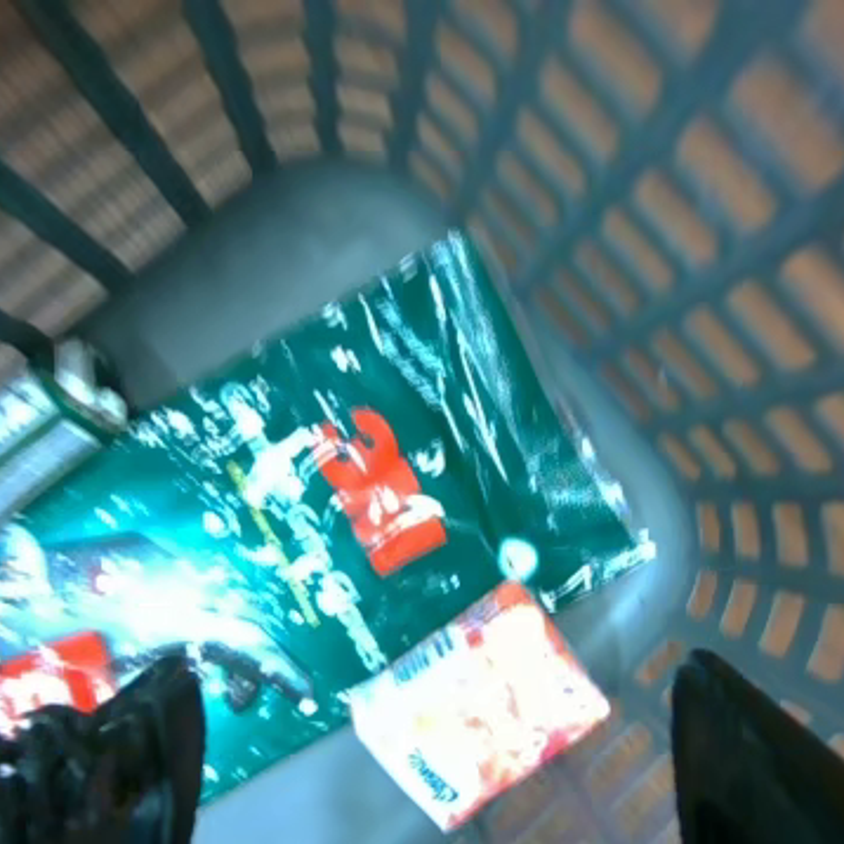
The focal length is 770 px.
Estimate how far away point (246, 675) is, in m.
0.27
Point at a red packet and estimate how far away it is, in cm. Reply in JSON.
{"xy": [484, 703], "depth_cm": 25.5}
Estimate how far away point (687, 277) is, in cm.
19.6
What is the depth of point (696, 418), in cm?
24.5
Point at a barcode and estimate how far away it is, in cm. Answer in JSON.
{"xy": [437, 647], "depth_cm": 25.9}
